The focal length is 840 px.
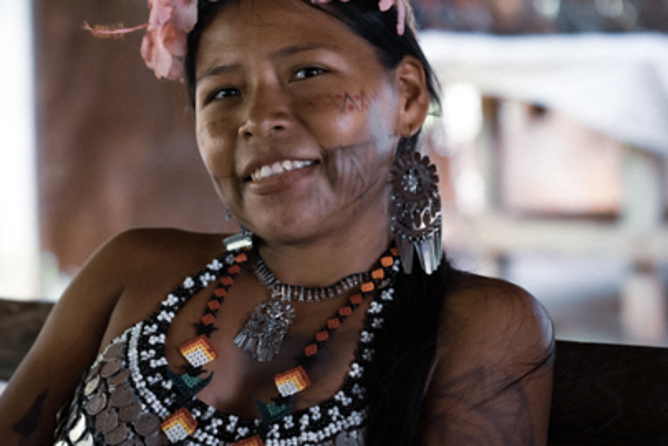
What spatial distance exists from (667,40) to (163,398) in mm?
3756

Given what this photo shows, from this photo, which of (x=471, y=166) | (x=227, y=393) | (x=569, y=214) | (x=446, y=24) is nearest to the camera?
(x=227, y=393)

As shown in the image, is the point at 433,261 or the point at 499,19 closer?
the point at 433,261

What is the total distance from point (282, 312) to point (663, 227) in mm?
3904

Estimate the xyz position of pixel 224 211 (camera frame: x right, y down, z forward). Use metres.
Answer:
(-0.23, -0.02, 1.72)

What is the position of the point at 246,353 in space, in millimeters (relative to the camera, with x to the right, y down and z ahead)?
(-150, 224, 1426)

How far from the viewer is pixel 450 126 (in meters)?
8.80

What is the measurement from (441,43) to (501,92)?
44 cm

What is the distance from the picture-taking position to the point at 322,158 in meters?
1.37

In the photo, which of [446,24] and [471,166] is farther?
[471,166]

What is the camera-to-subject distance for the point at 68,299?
61.7 inches

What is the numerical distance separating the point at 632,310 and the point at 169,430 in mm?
4097

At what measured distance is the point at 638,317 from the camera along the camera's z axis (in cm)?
488

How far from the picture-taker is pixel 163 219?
5860mm

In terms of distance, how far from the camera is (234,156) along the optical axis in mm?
1410

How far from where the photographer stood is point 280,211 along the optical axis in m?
1.38

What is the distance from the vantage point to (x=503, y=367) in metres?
1.25

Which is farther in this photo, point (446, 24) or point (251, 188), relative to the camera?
point (446, 24)

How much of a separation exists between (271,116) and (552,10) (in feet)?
12.3

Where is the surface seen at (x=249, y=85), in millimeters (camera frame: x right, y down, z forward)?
(-144, -233, 1412)

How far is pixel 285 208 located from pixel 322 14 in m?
0.34

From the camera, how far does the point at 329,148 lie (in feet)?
4.48

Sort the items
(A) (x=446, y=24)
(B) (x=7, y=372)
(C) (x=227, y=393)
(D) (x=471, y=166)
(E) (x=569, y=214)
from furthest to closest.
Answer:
(D) (x=471, y=166) > (E) (x=569, y=214) > (A) (x=446, y=24) > (B) (x=7, y=372) > (C) (x=227, y=393)
